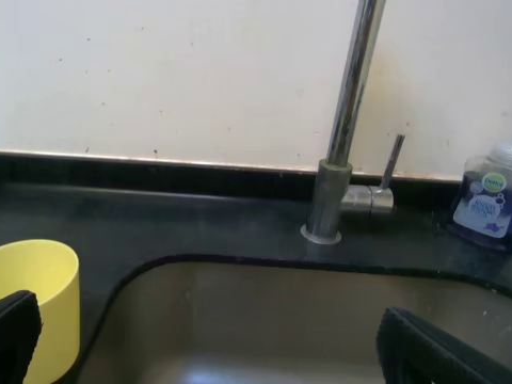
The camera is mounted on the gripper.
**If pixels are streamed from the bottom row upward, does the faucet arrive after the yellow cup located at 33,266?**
Yes

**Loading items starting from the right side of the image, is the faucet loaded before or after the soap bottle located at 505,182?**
After

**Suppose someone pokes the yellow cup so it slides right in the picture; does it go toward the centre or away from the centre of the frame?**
Toward the centre

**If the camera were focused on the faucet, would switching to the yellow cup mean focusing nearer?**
Yes

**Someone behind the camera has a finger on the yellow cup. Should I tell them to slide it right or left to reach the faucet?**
Right

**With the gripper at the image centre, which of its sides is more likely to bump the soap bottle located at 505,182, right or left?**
Right

